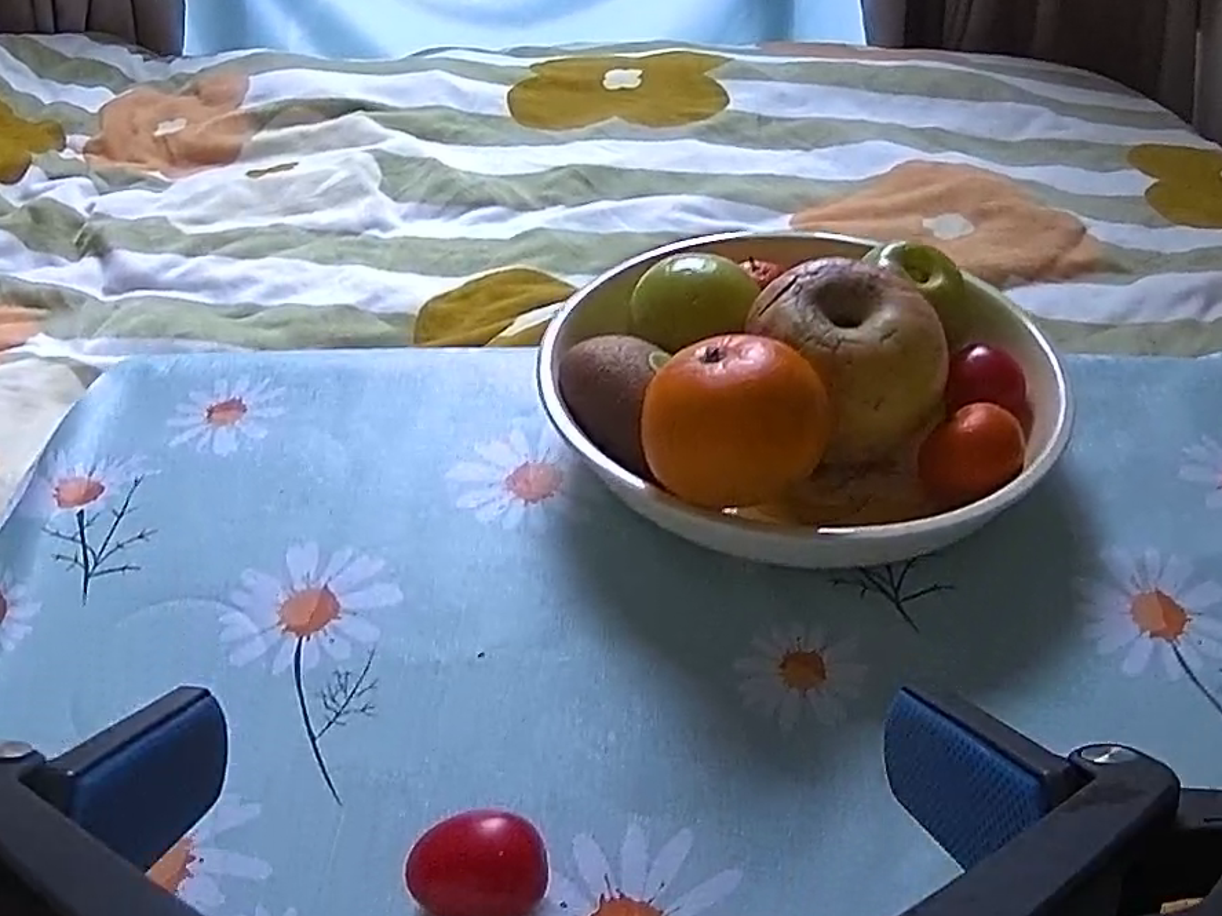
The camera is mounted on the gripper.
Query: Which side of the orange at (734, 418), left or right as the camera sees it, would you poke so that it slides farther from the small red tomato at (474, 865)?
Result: left
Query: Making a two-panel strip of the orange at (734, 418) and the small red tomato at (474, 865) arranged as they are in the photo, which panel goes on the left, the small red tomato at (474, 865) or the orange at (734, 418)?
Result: the small red tomato
